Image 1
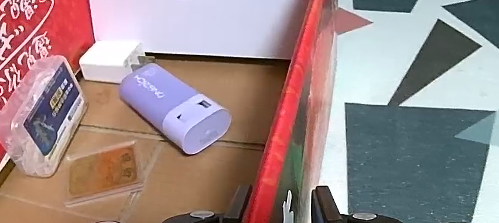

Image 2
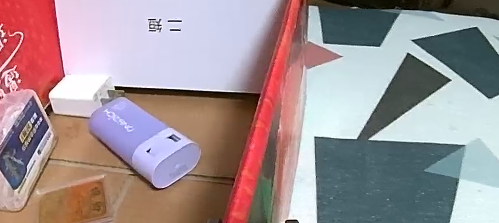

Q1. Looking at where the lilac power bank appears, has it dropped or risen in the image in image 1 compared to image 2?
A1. risen

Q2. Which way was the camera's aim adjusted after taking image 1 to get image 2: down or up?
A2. up

